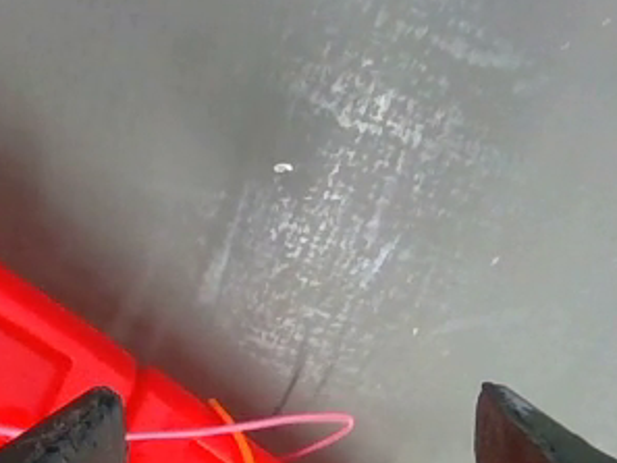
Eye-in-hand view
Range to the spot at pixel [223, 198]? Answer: 0.190 metres
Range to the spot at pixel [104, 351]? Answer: 0.162 metres
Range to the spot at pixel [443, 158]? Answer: 0.198 metres
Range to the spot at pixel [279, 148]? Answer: 0.188 metres
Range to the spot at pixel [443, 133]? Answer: 0.195 metres
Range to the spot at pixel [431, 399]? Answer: 0.229 metres
